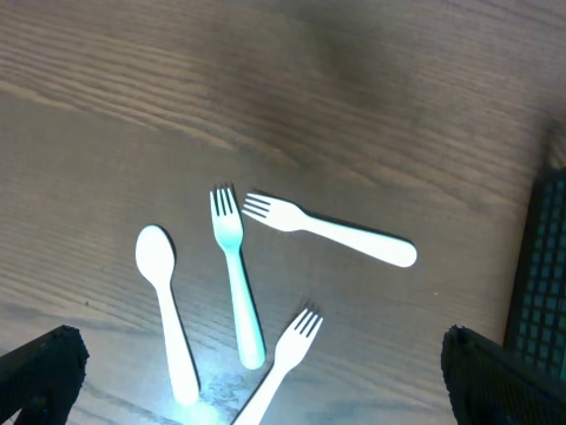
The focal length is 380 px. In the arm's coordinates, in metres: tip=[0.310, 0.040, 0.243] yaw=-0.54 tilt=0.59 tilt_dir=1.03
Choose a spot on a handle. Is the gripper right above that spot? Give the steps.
Handle: pixel (251, 348)
Going straight down, the gripper lands at: (258, 287)
Offset right in the image ≈ -0.006 m
Offset up in the image ≈ -0.052 m
Image right, in the arm's axes = (cos(yaw), sin(yaw)) = (cos(-0.54), sin(-0.54)) = (0.858, -0.514)
Image up, in the arm's axes = (-sin(yaw), cos(yaw)) = (0.514, 0.858)
Move = offset right * image right + offset up * image up = -0.006 * (0.858, -0.514) + (-0.052) * (0.514, 0.858) = (-0.032, -0.042) m
Target = tip + move = (0.310, 0.040) + (-0.032, -0.042) = (0.278, -0.002) m
Distance to move = sqrt((-0.032)^2 + (-0.042)^2) = 0.053 m
Lined up (within 0.02 m)? 0.053 >= 0.02, so no
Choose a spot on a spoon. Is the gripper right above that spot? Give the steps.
Spoon: pixel (155, 254)
Going straight down, the gripper lands at: (258, 287)
Offset right in the image ≈ -0.094 m
Offset up in the image ≈ 0.029 m
Image right, in the arm's axes = (cos(yaw), sin(yaw)) = (cos(-0.54), sin(-0.54)) = (0.858, -0.514)
Image up, in the arm's axes = (-sin(yaw), cos(yaw)) = (0.514, 0.858)
Move = offset right * image right + offset up * image up = -0.094 * (0.858, -0.514) + 0.029 * (0.514, 0.858) = (-0.066, 0.073) m
Target = tip + move = (0.310, 0.040) + (-0.066, 0.073) = (0.244, 0.113) m
Distance to move = sqrt((-0.066)^2 + 0.073^2) = 0.098 m
Lined up (within 0.02 m)? 0.098 >= 0.02, so no
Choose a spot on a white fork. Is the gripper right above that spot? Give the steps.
White fork: pixel (277, 213)
Going straight down, the gripper lands at: (258, 287)
Offset right in the image ≈ 0.017 m
Offset up in the image ≈ 0.067 m
Image right, in the arm's axes = (cos(yaw), sin(yaw)) = (cos(-0.54), sin(-0.54)) = (0.858, -0.514)
Image up, in the arm's axes = (-sin(yaw), cos(yaw)) = (0.514, 0.858)
Move = offset right * image right + offset up * image up = 0.017 * (0.858, -0.514) + 0.067 * (0.514, 0.858) = (0.049, 0.049) m
Target = tip + move = (0.310, 0.040) + (0.049, 0.049) = (0.359, 0.089) m
Distance to move = sqrt(0.049^2 + 0.049^2) = 0.069 m
Lined up (within 0.02 m)? 0.069 >= 0.02, so no
